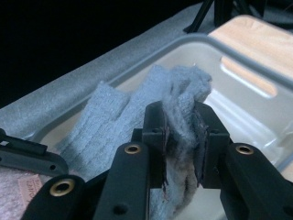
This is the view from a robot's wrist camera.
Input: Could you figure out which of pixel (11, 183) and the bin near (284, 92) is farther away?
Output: bin near (284, 92)
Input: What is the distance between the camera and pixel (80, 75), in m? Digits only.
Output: 1.290
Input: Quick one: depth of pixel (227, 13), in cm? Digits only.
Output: 116.8
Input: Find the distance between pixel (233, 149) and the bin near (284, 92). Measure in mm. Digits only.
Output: 180
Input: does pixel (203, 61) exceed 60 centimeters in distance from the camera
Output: no
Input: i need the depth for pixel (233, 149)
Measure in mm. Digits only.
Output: 68
